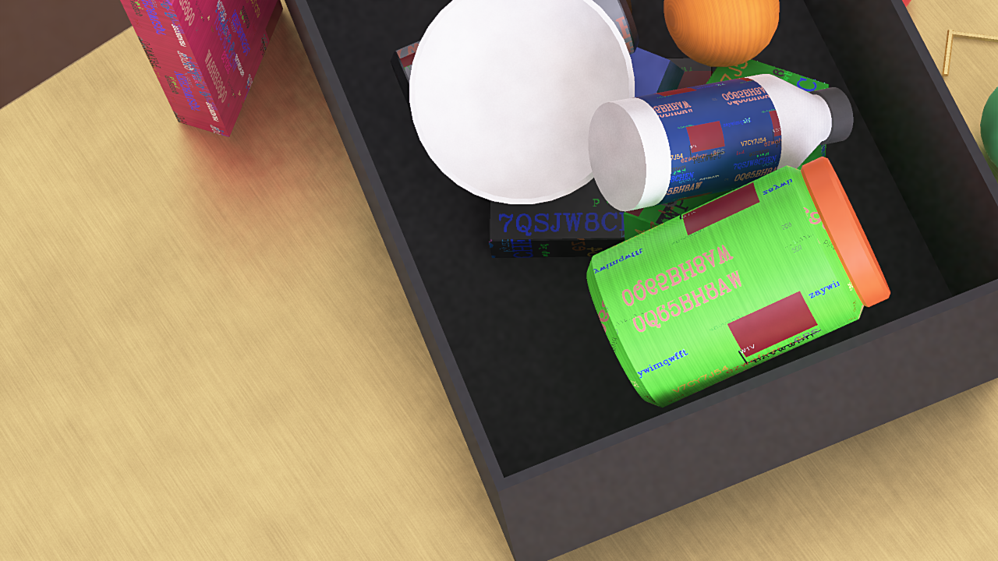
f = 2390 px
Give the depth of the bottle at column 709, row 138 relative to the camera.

~1.24 metres

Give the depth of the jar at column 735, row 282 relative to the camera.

~1.19 metres

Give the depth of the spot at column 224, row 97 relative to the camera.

~1.43 metres

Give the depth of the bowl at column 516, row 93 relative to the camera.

~1.32 metres

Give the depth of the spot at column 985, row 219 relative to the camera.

~1.26 metres

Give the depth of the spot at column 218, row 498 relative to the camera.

~1.38 metres

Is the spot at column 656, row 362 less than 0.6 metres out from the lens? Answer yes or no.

no

